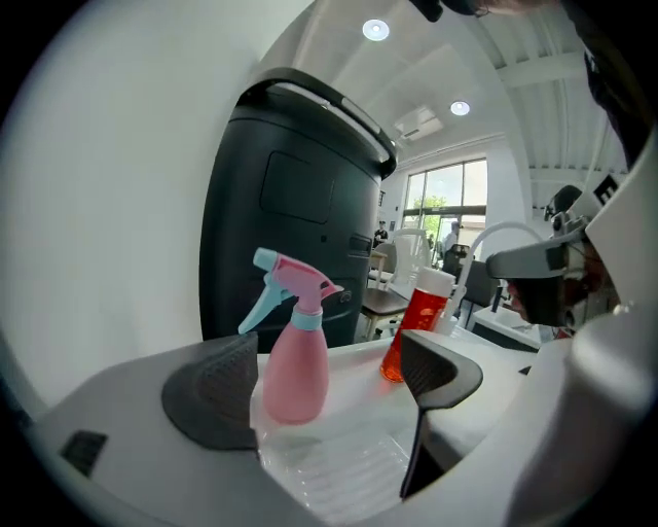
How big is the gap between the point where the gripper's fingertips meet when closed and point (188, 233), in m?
0.209

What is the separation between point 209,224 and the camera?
0.759 feet

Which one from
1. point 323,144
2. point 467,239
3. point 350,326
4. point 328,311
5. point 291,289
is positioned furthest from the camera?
point 467,239

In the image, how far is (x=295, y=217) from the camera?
0.315 metres

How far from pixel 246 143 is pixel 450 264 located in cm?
347.6

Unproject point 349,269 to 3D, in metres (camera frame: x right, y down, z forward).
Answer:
(0.055, 0.019, 0.441)

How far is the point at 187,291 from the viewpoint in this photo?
16.5 centimetres

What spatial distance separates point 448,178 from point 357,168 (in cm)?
624.4

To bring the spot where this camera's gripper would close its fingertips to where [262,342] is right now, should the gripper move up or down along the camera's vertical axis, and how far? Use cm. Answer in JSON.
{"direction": "down", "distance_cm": 12.8}

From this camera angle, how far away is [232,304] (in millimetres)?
275

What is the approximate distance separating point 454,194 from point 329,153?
6.009m

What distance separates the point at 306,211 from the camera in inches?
12.74

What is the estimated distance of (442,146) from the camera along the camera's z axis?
3.667m

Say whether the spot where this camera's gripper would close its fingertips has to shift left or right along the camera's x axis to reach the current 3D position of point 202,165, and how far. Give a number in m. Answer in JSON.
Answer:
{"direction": "left", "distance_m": 0.168}

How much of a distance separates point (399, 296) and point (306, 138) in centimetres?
105.0

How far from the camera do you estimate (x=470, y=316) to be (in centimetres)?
218.5

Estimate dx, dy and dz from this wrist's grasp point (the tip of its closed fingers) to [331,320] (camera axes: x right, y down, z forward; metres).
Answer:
(-0.003, 0.115, 0.323)

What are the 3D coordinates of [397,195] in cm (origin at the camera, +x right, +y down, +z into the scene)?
(285.8, -285.8, 596.9)

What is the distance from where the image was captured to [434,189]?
475.9 centimetres

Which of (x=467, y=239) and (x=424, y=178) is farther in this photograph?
(x=424, y=178)

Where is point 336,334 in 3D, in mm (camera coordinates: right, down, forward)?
(22, 227, 465)

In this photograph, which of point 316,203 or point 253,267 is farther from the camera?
point 316,203

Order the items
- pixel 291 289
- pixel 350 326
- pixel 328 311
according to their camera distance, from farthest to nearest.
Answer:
1. pixel 350 326
2. pixel 328 311
3. pixel 291 289

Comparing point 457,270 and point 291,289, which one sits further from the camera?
point 457,270

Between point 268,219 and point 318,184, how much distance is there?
0.447 feet

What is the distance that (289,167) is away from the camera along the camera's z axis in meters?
0.280

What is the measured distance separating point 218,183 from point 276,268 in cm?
23.6
